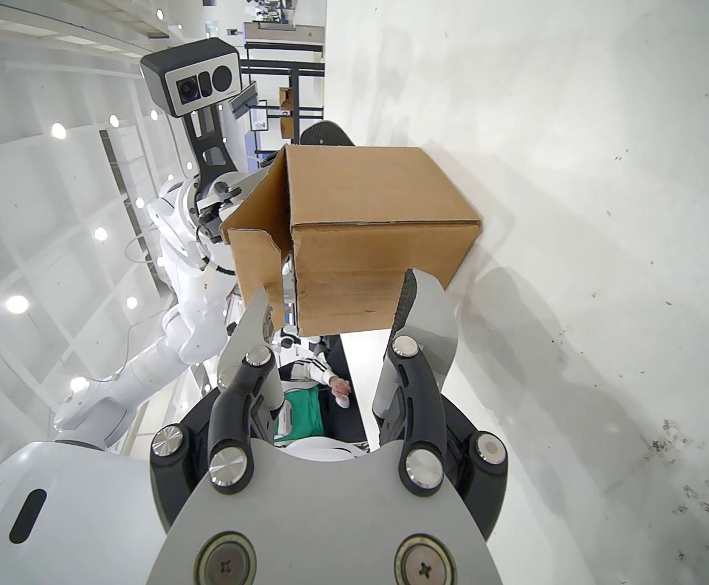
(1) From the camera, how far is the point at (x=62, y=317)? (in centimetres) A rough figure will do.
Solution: 319 centimetres
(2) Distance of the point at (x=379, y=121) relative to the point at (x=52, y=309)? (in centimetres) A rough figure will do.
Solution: 444 centimetres
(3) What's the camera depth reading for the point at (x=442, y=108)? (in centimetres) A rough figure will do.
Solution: 13 centimetres
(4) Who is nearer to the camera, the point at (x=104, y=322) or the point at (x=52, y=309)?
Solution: the point at (x=52, y=309)
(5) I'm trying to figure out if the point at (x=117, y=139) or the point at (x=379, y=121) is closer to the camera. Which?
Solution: the point at (x=379, y=121)
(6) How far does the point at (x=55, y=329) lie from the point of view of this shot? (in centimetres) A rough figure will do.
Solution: 309 centimetres
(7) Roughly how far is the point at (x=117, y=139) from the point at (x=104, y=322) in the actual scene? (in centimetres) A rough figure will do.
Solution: 277 centimetres
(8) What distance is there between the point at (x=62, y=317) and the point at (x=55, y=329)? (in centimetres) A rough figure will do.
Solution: 17 centimetres
